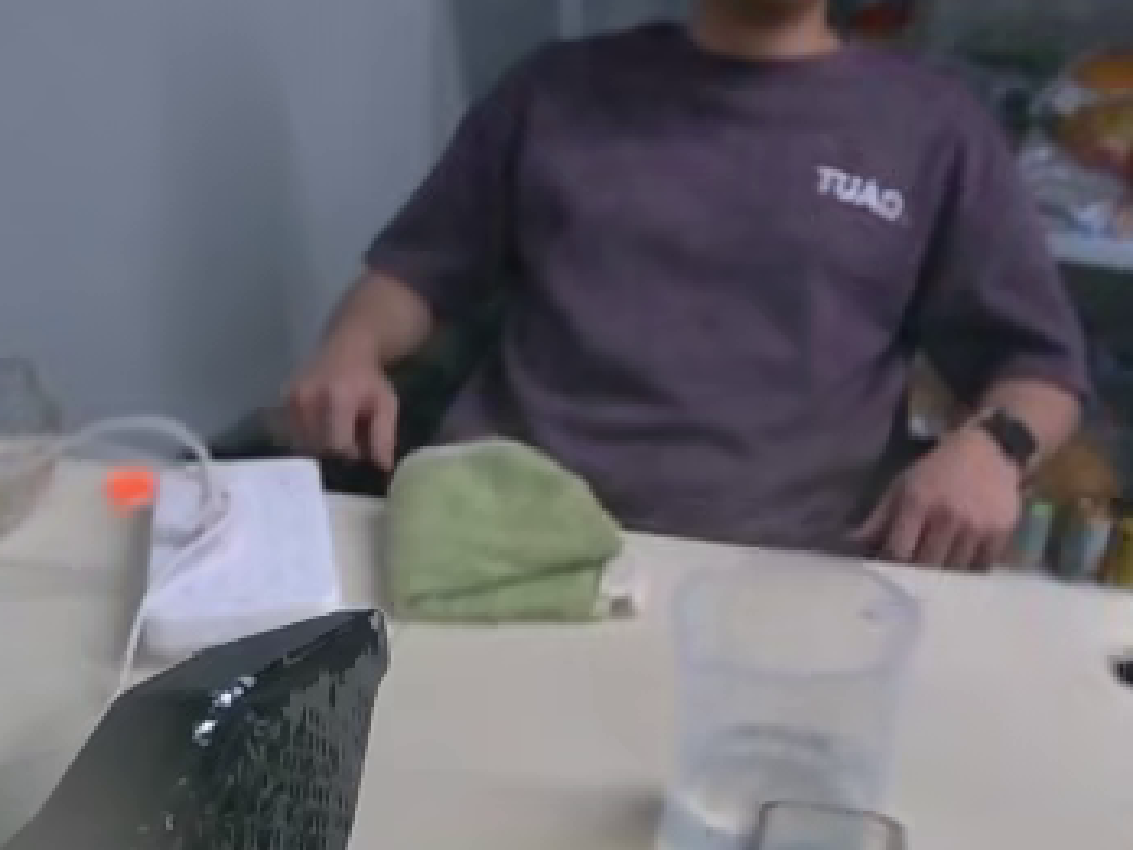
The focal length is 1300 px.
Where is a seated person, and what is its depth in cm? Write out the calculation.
Location: (760, 258)
Endpoints: (515, 65), (1086, 391)
Apparent size = √((1086 − 515)² + (391 − 65)²) = 658 px
True size ≈ 54.1 cm
Depth = focal length × true size / apparent size = 1300 × 54.1 / 658 = 106.9 cm
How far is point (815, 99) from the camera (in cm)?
98.9
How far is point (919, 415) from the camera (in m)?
1.147
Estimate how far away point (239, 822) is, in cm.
7.1
